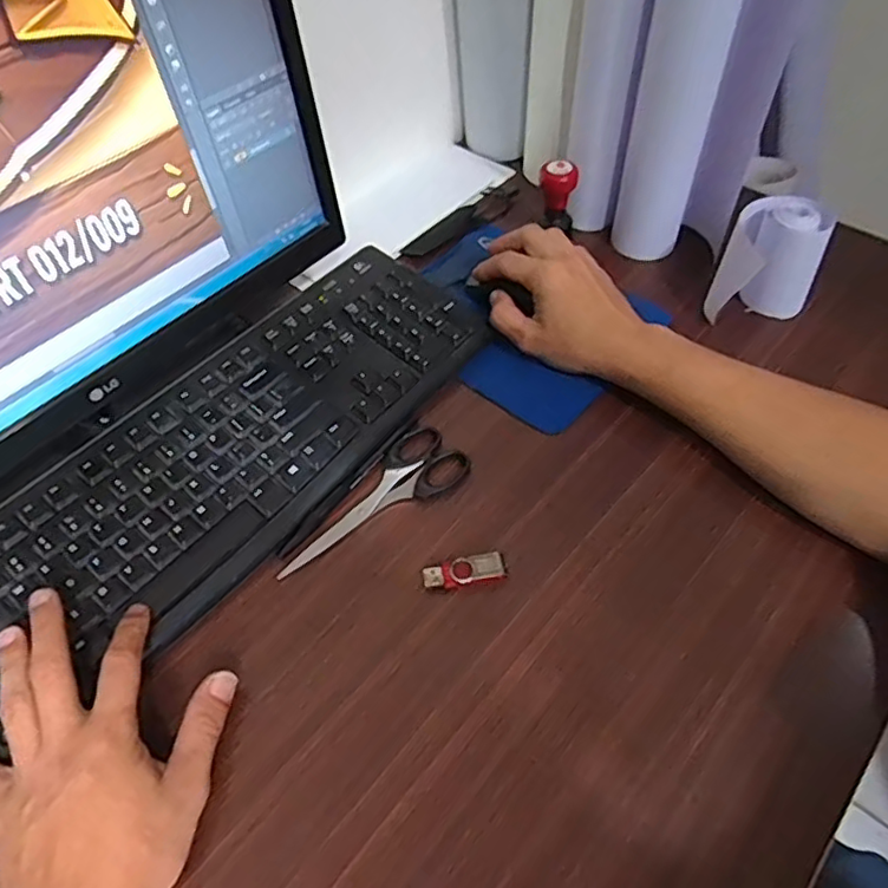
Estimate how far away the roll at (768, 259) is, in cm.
54.9
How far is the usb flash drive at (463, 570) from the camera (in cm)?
43.6
